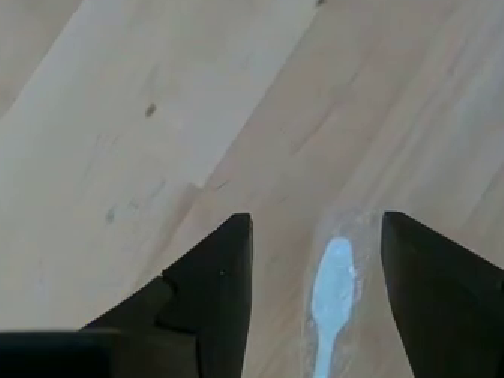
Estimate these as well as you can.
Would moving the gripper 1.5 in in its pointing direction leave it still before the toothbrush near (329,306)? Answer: Yep
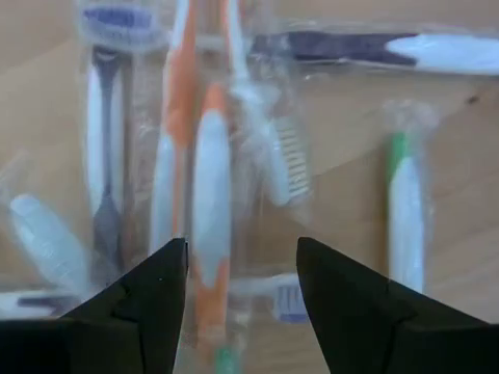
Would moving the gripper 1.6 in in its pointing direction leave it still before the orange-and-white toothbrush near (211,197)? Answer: Nope
